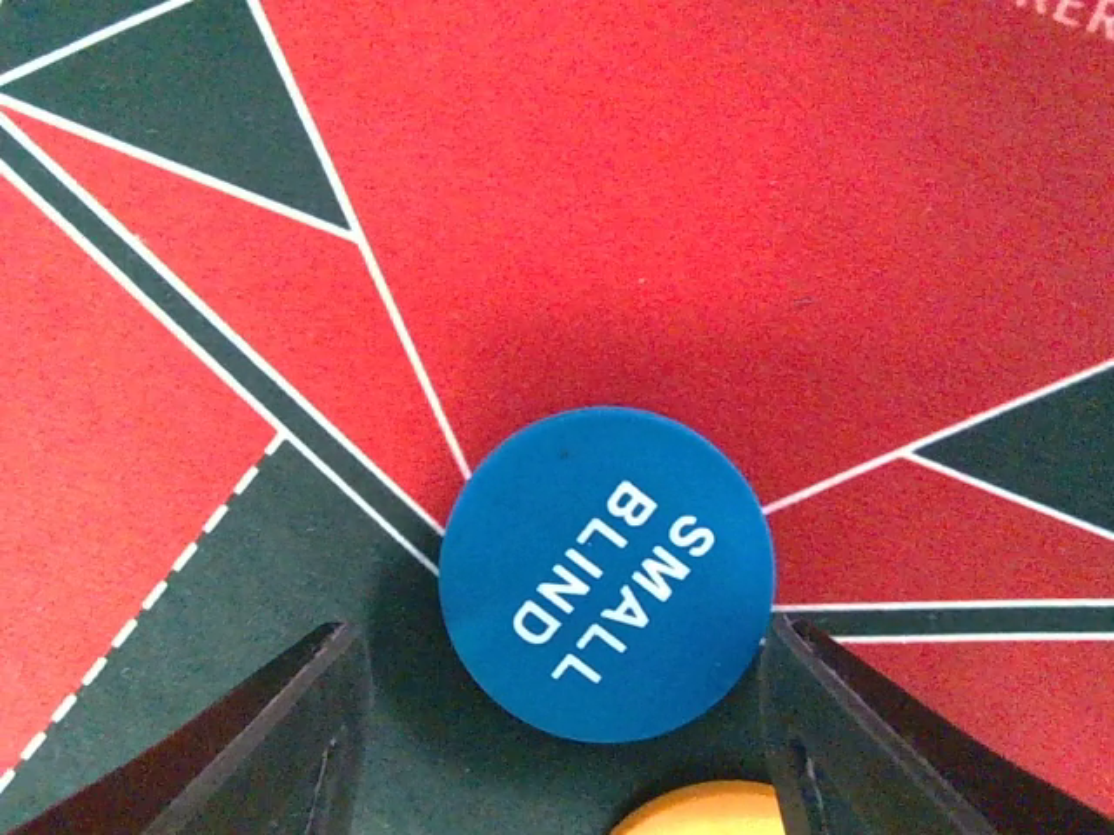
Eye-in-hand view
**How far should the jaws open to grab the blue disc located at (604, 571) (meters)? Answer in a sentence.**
The blue disc located at (604, 571) measures 0.047 meters across.

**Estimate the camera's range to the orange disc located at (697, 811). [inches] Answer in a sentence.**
The orange disc located at (697, 811) has a depth from the camera of 3.9 inches.

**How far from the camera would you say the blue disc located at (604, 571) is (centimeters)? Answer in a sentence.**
The range from the camera to the blue disc located at (604, 571) is 9.7 centimeters.

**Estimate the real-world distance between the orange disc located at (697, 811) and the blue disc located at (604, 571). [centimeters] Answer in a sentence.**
From the orange disc located at (697, 811) to the blue disc located at (604, 571) it is 4.0 centimeters.

